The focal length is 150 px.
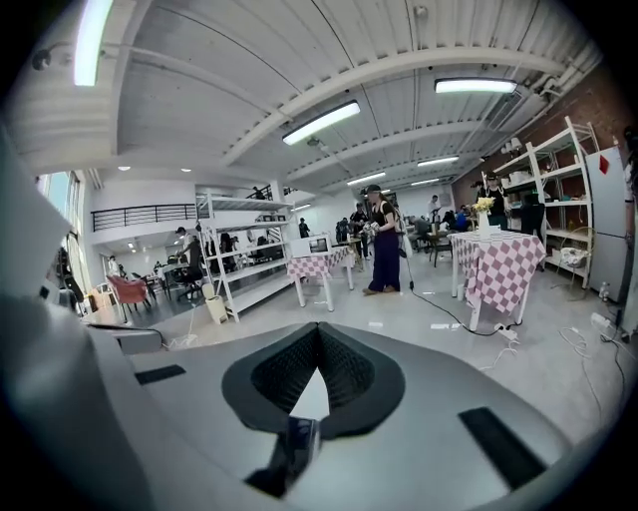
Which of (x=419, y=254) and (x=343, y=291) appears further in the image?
(x=419, y=254)

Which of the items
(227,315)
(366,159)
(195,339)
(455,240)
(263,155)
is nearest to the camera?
(455,240)

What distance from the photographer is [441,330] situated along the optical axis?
1085mm

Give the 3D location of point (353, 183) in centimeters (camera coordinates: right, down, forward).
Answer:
(105.5, -226.6, 459.3)

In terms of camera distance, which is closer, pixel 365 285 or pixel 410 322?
pixel 410 322

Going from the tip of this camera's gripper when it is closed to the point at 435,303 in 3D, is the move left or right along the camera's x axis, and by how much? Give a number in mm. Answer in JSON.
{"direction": "right", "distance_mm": 1383}

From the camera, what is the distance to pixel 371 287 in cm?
220.3

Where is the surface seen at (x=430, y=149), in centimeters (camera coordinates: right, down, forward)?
(305.3, -289.7, 317.2)

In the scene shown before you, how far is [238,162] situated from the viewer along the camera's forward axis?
2703 millimetres

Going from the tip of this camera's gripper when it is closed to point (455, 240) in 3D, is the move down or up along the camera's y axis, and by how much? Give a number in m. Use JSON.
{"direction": "up", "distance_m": 0.187}

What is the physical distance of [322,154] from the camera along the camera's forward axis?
325.0 centimetres

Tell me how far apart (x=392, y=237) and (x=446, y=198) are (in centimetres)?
504.0

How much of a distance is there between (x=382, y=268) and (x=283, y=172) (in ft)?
11.68

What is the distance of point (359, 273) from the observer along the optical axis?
10.726 ft

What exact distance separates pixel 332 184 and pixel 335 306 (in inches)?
174.31

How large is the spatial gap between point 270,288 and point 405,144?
4.57 m

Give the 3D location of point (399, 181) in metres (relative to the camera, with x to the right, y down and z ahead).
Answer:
(2.945, -2.696, 4.993)

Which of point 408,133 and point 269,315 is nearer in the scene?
point 269,315

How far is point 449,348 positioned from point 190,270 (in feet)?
13.37

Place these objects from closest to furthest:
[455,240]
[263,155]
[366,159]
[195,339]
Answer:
[455,240] < [195,339] < [263,155] < [366,159]

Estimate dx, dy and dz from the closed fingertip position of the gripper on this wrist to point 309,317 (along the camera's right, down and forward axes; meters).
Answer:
(-0.140, 0.787, 1.743)

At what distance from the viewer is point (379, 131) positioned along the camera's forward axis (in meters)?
2.48

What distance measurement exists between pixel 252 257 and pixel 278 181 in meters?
2.85

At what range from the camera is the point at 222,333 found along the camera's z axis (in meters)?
1.64

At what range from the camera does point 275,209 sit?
3522 mm

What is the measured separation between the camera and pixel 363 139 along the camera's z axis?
275.5 centimetres

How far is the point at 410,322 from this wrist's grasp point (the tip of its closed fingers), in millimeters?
1681
